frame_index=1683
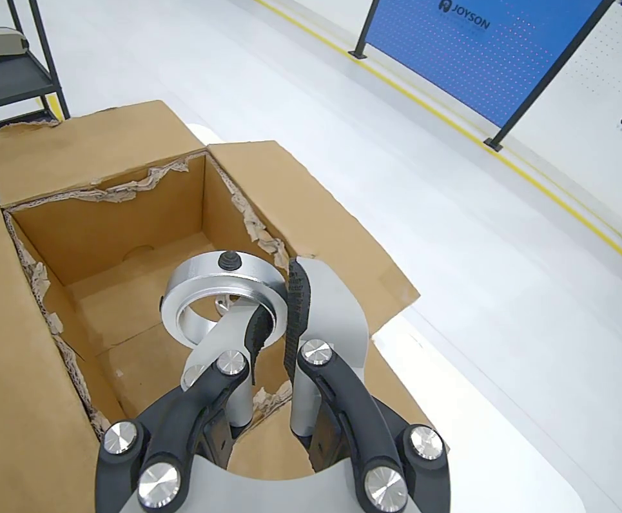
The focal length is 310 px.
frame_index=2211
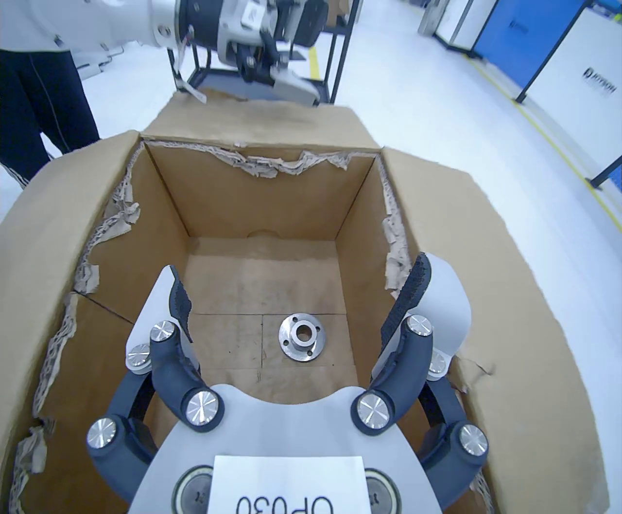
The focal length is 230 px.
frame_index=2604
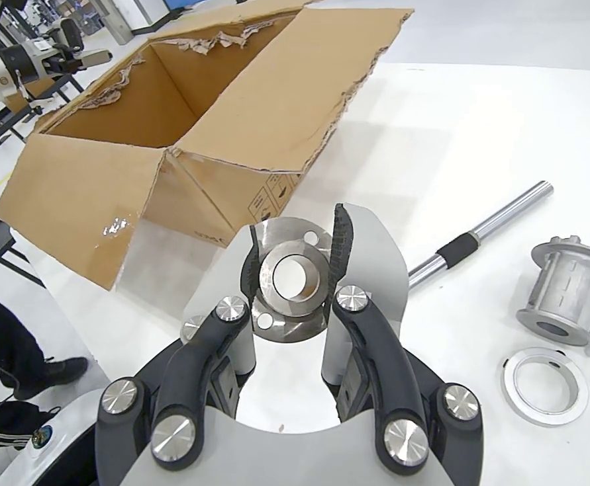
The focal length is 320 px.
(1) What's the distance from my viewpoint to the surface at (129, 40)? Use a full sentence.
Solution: The camera depth at the surface at (129, 40) is 14.0 ft.
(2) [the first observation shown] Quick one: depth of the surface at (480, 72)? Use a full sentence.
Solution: The camera is separated from the surface at (480, 72) by 7.9 ft.
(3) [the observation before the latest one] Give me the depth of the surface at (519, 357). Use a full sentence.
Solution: Along the camera's viewing axis, the surface at (519, 357) is 0.4 ft out.
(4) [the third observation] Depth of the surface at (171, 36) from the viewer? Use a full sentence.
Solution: The surface at (171, 36) appears at a camera distance of 1.5 ft.
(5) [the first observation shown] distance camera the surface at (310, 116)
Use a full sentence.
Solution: The distance between the lens and the surface at (310, 116) is 6.7 ft.
